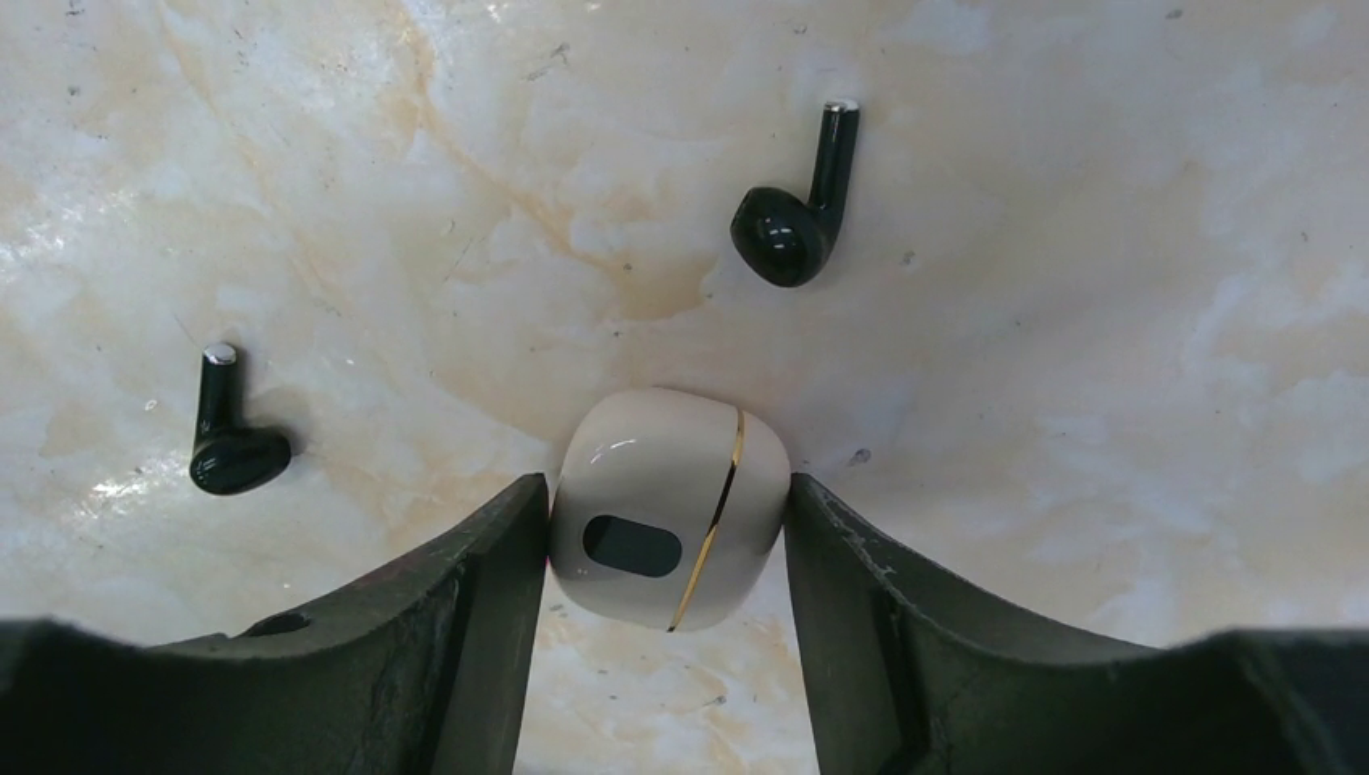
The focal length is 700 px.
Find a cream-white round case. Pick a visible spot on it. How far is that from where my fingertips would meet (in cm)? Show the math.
Where the fingertips would meet: at (666, 489), depth ≈ 14.9 cm
Cream-white round case: at (667, 512), depth ≈ 13.0 cm
Forward = object depth - fingertip depth = 13.0 - 14.9 = -1.9 cm
Right of the fingertips ≈ 0.1 cm
Down from the fingertips ≈ 0.2 cm
Total distance = √(forward² + right² + down²) = √((-1.9)² + 0.1² + 0.2²) = 1.9 cm
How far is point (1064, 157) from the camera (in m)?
0.12
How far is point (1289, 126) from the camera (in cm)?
11.7
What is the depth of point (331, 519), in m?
0.16
